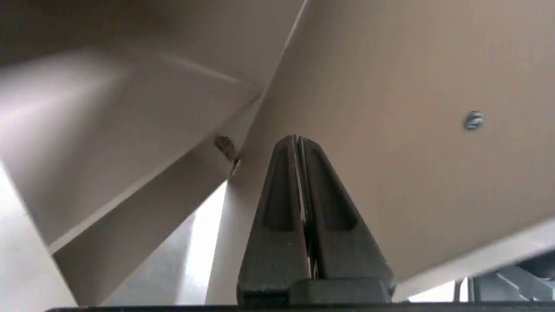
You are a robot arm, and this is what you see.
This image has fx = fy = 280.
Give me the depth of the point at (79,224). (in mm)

about 238 mm

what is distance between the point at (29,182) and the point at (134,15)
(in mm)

about 361 mm

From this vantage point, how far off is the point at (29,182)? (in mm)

about 239 mm

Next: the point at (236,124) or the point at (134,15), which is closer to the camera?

the point at (134,15)

